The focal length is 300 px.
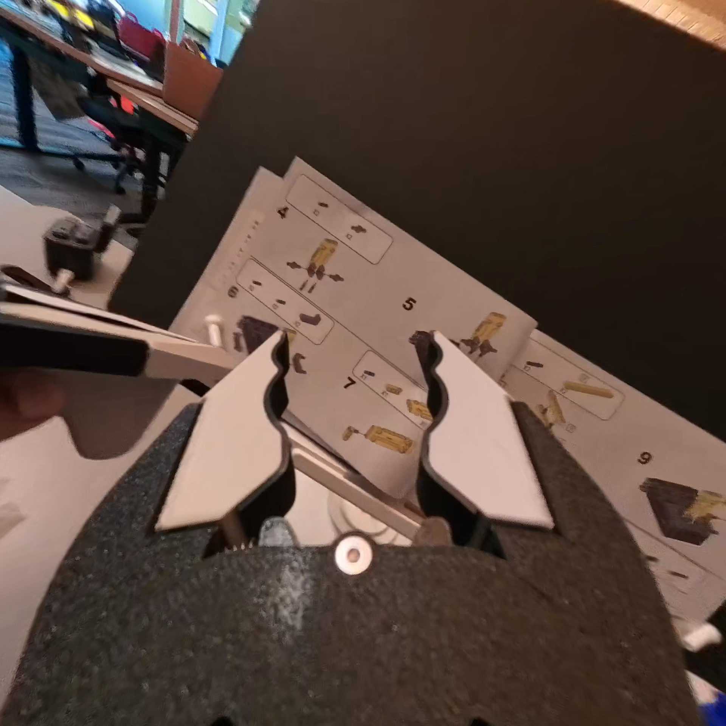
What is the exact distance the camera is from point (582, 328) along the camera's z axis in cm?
17.1

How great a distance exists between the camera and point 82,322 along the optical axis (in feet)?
0.374

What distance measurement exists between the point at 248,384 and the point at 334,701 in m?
0.078

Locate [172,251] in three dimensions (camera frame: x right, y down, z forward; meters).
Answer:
(-0.121, -0.070, 0.193)

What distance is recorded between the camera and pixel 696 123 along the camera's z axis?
0.509 ft

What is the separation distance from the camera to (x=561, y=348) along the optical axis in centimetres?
17.3

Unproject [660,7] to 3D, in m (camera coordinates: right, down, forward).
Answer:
(2.670, -3.189, 2.731)

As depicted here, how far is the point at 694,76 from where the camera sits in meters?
0.153

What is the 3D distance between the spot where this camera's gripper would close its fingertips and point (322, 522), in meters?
0.231

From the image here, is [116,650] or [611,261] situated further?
[611,261]

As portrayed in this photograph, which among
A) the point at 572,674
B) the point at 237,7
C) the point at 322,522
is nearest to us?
the point at 572,674

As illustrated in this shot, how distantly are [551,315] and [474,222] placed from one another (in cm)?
6.8

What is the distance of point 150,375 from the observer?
12.6cm

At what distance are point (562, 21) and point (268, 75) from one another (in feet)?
0.529

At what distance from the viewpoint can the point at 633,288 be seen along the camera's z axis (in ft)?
0.544

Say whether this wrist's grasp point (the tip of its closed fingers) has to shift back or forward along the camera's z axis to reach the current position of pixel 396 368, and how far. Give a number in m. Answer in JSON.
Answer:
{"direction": "forward", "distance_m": 0.030}

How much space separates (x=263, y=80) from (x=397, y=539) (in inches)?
15.47

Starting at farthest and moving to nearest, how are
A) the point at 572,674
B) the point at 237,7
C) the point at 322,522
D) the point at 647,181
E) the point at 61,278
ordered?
the point at 237,7, the point at 61,278, the point at 322,522, the point at 647,181, the point at 572,674

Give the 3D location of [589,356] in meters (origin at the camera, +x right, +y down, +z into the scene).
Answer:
(0.128, -0.004, 0.172)

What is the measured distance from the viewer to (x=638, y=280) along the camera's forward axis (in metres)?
0.165

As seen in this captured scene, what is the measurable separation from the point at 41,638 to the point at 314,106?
0.767 ft

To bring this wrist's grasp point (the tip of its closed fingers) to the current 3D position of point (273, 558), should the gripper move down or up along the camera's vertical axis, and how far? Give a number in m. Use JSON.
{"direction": "down", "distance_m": 0.048}

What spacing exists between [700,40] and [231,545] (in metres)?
0.292

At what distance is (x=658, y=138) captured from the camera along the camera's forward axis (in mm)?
158

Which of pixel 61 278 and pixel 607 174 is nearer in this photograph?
pixel 607 174

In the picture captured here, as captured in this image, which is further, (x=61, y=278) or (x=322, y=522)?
(x=61, y=278)

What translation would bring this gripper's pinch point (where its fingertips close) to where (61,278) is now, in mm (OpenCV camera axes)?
(-378, -91, 229)
